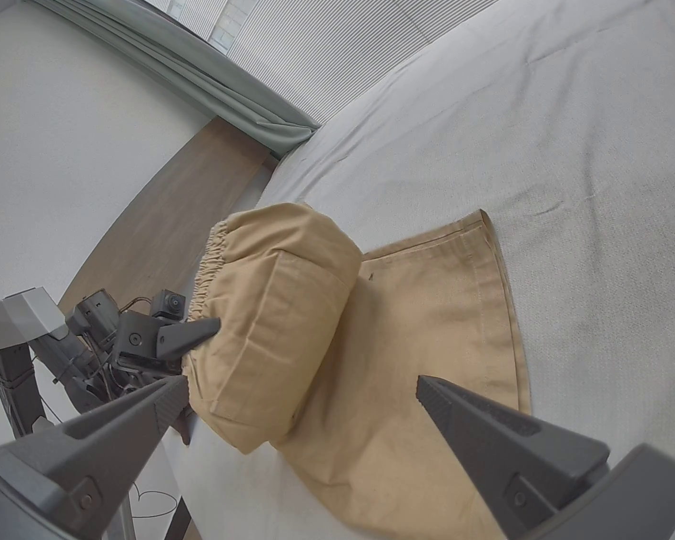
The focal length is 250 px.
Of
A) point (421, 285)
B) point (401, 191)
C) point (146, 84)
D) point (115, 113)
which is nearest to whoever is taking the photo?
point (421, 285)

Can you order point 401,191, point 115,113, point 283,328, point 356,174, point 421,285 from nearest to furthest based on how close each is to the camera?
point 283,328 → point 421,285 → point 401,191 → point 356,174 → point 115,113

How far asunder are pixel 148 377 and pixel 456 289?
0.928 feet

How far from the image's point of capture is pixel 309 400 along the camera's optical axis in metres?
0.243

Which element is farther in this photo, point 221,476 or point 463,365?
point 221,476

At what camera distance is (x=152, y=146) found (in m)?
0.909

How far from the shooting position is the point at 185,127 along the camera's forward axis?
1.039 metres

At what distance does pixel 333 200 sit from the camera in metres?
0.509

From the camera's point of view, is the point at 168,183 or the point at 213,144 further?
the point at 213,144

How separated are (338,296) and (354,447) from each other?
129 millimetres

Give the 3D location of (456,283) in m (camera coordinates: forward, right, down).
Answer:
(0.211, 0.105, 0.013)

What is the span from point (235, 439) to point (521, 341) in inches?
8.46

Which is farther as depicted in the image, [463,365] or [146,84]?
[146,84]

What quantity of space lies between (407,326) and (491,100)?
358 mm

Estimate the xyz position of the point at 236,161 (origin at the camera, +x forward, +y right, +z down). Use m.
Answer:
(1.176, -0.534, -0.580)

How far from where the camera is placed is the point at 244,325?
15.9 cm

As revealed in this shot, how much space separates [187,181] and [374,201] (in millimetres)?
1004

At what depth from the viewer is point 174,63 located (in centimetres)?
82.9

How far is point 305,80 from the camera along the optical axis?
40.45 inches

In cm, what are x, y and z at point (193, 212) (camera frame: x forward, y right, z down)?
(98.0, -64.7, -25.9)

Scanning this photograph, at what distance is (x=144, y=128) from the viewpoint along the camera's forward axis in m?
0.888

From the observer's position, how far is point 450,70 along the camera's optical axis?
0.453 metres

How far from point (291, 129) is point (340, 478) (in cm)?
134.4
